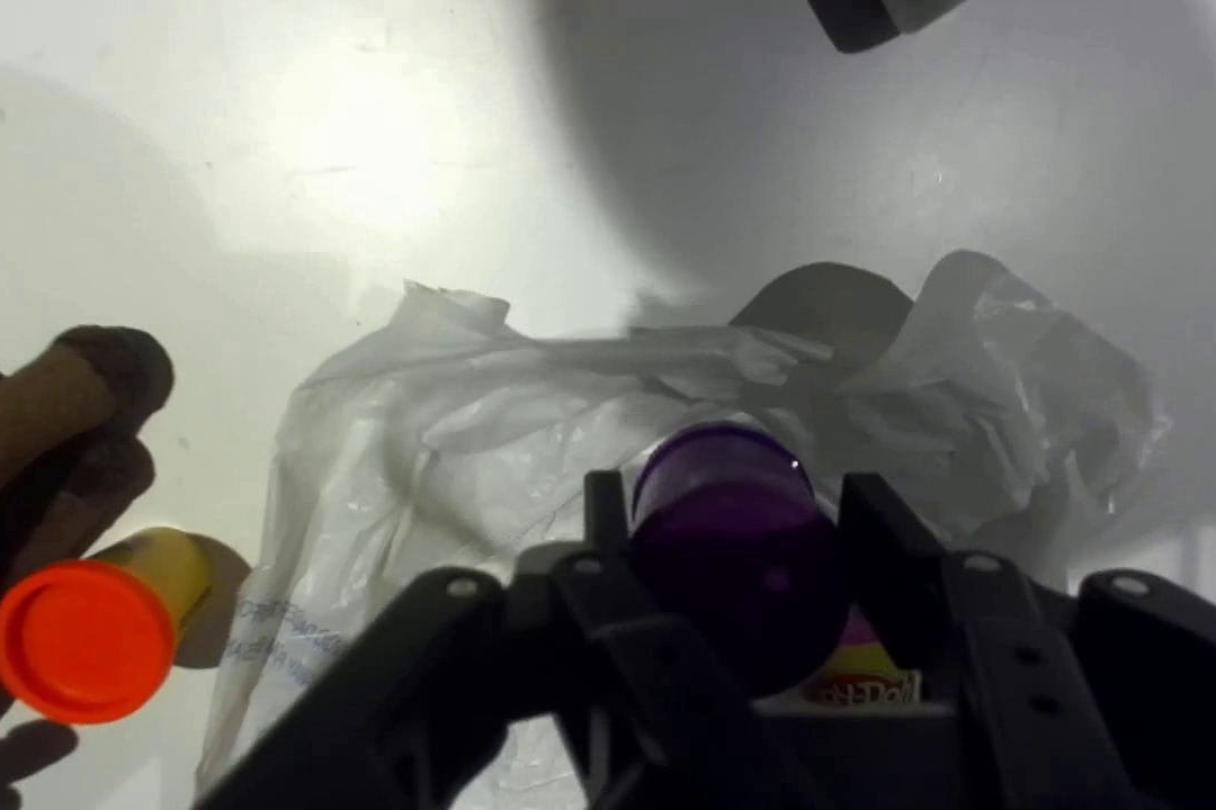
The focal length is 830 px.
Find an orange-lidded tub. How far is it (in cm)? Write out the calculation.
Position in the image: (92, 641)
Opposite edges: (31, 575), (176, 655)
Size in pixels = sqrt((176 - 31)^2 + (655 - 575)^2) = 166 px
Real size: about 4.7 cm
Distance = focal length * real size / size in pixels = 830 * 4.7 / 166 = 23.5 cm
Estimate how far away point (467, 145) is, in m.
0.271
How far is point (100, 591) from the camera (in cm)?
24.6
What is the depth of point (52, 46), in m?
0.262
